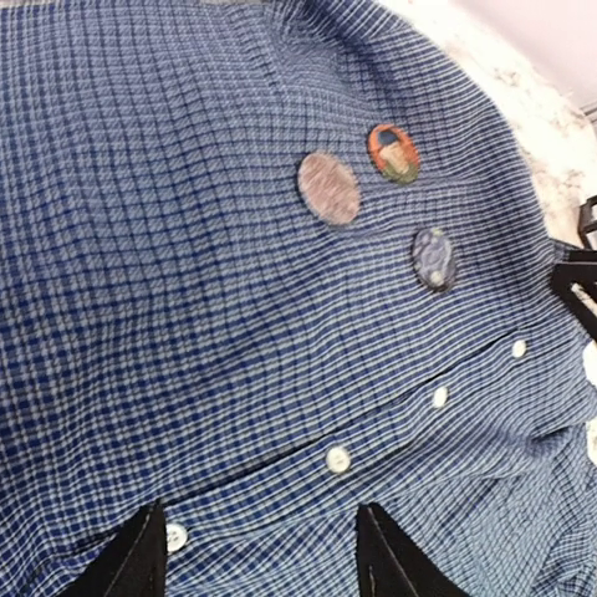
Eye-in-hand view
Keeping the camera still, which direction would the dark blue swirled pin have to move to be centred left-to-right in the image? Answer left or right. left
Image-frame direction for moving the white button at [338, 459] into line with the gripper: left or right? left
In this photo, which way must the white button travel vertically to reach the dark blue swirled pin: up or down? up
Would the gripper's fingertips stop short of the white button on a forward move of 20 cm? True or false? false
